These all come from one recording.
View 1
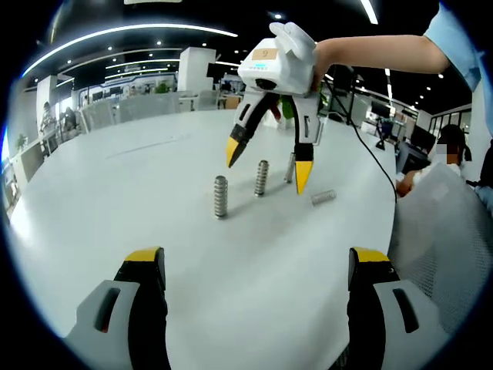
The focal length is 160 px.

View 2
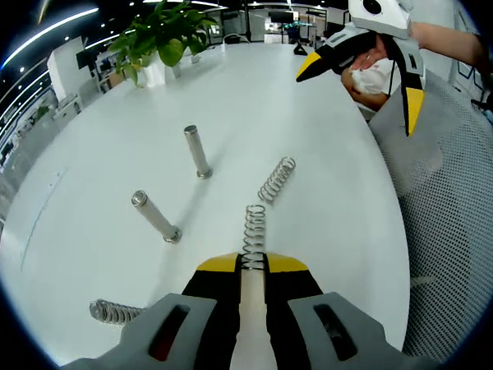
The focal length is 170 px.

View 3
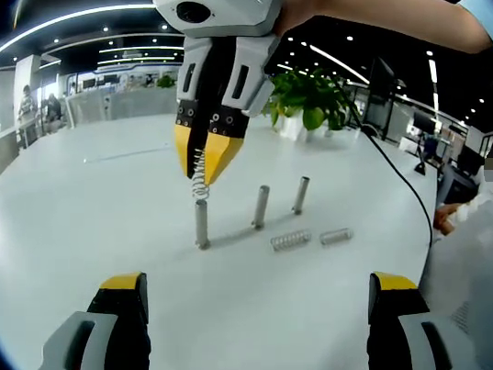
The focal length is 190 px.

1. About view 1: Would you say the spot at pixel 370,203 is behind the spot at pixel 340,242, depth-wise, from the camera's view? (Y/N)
Y
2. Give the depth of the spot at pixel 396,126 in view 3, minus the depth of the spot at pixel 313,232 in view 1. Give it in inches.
159.1 inches
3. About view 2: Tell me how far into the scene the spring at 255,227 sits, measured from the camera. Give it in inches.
5.6 inches
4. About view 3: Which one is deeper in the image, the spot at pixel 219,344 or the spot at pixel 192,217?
The spot at pixel 192,217
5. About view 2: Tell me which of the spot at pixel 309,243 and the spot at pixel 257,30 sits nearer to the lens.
The spot at pixel 309,243
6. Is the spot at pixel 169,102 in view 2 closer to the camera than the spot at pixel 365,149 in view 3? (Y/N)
Y
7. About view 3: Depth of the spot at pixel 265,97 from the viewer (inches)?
5.2 inches
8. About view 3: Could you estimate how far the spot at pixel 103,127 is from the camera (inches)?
27.0 inches
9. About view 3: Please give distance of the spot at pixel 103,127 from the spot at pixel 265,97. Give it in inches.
35.0 inches
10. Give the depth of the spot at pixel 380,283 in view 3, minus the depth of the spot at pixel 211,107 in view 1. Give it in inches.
-113.7 inches
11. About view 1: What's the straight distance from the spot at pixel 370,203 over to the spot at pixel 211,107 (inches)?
128.2 inches
